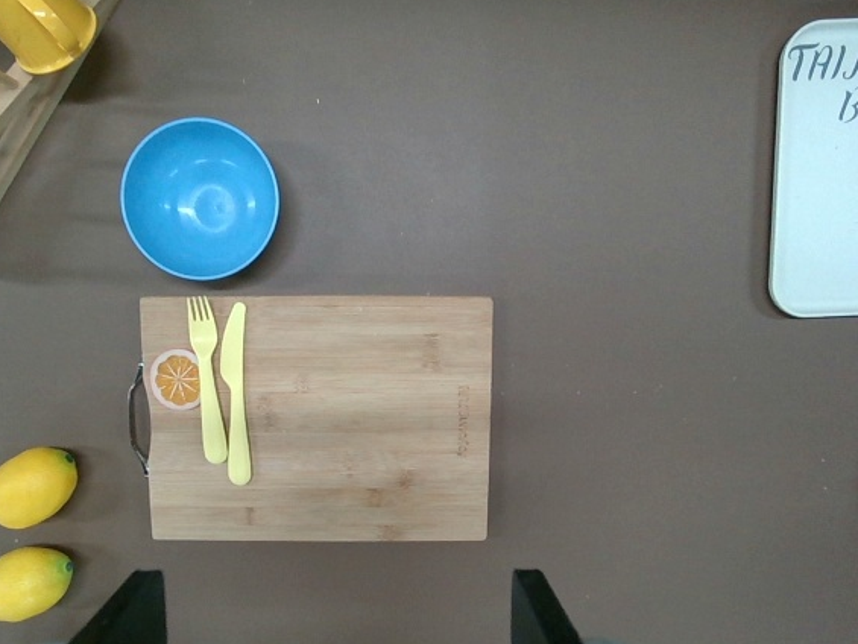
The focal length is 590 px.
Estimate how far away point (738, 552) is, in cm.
59.3
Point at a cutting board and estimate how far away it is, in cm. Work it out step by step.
Position in the image: (369, 388)
Edges: (151, 418), (488, 418)
Apparent size = 488 - 151 = 337 px
True size ~ 32.3 cm
Distance from the camera = focal length * true size / apparent size = 590 * 32.3 / 337 = 56.5 cm
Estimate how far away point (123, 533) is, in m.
0.591
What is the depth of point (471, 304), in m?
0.550
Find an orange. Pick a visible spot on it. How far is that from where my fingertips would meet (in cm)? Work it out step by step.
Where the fingertips would meet: pixel (340, 583), depth ~ 16.4 cm
Orange: pixel (175, 372), depth ~ 55.5 cm
Forward = object depth - fingertip depth = 55.5 - 16.4 = 39.1 cm
Right of the fingertips ~ -18.0 cm
Down from the fingertips ~ -5.1 cm
Total distance = sqrt(forward**2 + right**2 + down**2) = sqrt(39.1**2 + (-18.0)**2 + (-5.1)**2) = 43.3 cm
